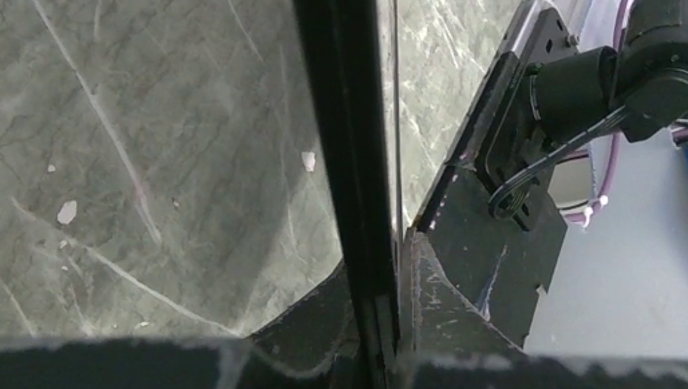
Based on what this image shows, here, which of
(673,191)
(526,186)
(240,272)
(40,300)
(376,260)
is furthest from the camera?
(673,191)

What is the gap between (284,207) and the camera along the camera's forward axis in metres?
0.265

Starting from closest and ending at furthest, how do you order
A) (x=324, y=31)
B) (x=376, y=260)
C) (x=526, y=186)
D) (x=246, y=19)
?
(x=324, y=31) < (x=376, y=260) < (x=246, y=19) < (x=526, y=186)

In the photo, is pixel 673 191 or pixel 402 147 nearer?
pixel 402 147

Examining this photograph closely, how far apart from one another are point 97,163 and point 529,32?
0.343 meters

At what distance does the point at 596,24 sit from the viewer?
1.778ft

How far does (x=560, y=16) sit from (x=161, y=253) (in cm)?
39.2

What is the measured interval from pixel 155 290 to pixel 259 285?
4.4 centimetres

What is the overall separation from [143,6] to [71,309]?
116 millimetres

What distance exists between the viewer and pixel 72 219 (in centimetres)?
20.7

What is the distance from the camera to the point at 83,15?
219 millimetres

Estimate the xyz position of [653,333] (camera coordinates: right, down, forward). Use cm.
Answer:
(30.1, 13.6, 52.8)

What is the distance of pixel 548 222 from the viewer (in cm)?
41.1

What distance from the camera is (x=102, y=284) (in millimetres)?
210

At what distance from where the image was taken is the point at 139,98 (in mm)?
228

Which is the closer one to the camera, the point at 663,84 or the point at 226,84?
the point at 226,84

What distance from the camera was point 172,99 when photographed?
0.236 meters

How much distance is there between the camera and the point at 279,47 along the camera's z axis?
27.5 cm

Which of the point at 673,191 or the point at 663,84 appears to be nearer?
the point at 663,84

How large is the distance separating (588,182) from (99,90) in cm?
38.2

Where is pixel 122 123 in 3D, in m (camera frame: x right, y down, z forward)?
(-0.080, -0.026, 0.222)

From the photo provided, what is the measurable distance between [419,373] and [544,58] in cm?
45.0

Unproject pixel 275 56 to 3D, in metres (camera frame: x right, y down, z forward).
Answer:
(-0.031, -0.064, 0.273)
